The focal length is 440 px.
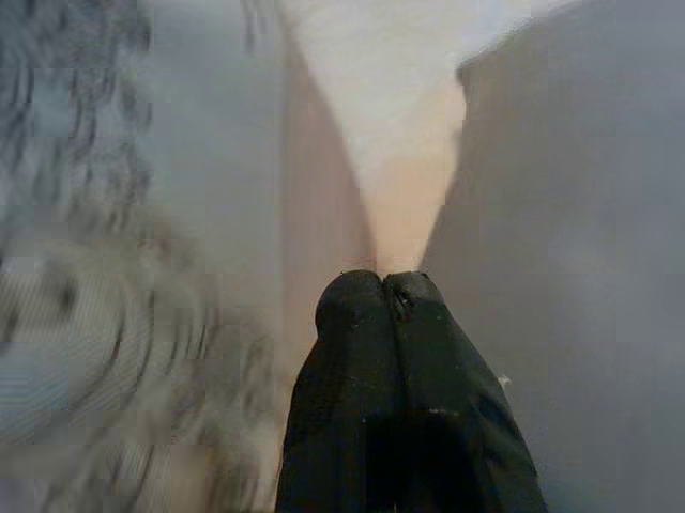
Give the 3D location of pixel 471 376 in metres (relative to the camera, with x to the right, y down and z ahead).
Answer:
(0.019, 0.018, 0.066)

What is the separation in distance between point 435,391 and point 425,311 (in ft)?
0.06

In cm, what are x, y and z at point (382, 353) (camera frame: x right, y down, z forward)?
(0.6, 1.5, 6.8)

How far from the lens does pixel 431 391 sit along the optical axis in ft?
0.20

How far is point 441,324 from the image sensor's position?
75mm

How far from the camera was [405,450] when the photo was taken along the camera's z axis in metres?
0.06

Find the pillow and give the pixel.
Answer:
[577, 246]

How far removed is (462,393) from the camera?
0.06 metres

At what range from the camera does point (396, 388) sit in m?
0.06

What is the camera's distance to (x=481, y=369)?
70mm

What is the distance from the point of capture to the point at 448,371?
0.215 feet

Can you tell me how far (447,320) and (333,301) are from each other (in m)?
0.02

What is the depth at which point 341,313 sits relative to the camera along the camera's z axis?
0.08m
